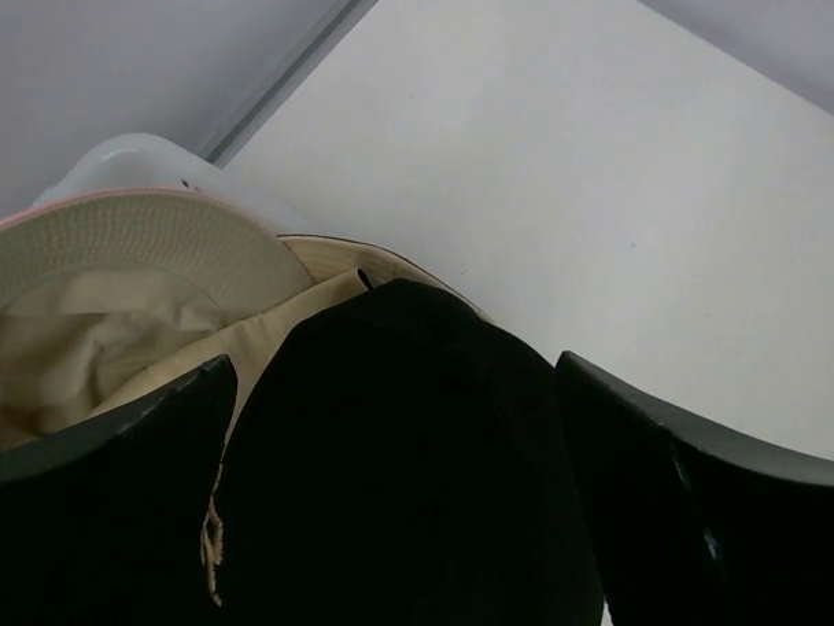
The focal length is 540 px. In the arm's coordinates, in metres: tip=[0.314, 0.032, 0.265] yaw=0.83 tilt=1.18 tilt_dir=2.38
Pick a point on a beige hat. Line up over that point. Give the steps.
Beige hat: at (82, 290)
Where the gripper would land: (374, 423)
Gap right in the picture ≈ -0.150 m
Gap up in the picture ≈ 0.058 m
Picture right, in the arm's axes = (cos(yaw), sin(yaw)) = (cos(0.83), sin(0.83)) = (0.675, 0.738)
Picture up, in the arm's axes = (-sin(yaw), cos(yaw)) = (-0.738, 0.675)
Move = gap right × picture right + gap up × picture up = -0.150 × (0.675, 0.738) + 0.058 × (-0.738, 0.675) = (-0.144, -0.072) m
Target = tip + move = (0.314, 0.032) + (-0.144, -0.072) = (0.170, -0.040) m
Distance to move = √((-0.144)² + (-0.072)²) = 0.161 m
Lined up before the move (within 0.02 m)? 0.161 ≥ 0.02, so no
